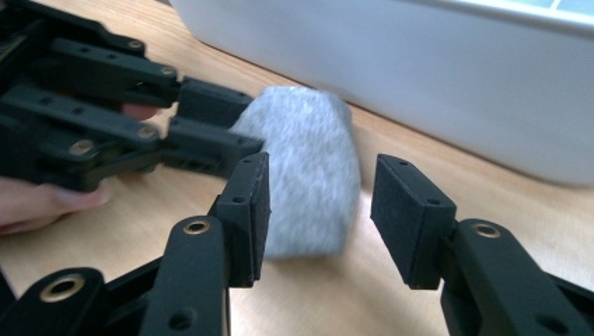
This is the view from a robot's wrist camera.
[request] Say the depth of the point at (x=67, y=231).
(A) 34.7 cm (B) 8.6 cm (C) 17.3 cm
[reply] (C)
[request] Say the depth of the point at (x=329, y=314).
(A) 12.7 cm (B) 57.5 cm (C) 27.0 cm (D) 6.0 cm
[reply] (A)
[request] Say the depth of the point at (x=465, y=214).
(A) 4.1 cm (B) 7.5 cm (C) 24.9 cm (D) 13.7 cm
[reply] (D)
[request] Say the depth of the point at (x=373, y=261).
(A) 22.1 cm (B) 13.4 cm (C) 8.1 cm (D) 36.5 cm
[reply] (B)
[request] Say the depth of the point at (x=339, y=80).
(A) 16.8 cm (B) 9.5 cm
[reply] (A)
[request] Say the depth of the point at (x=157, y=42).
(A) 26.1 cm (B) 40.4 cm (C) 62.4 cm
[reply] (A)
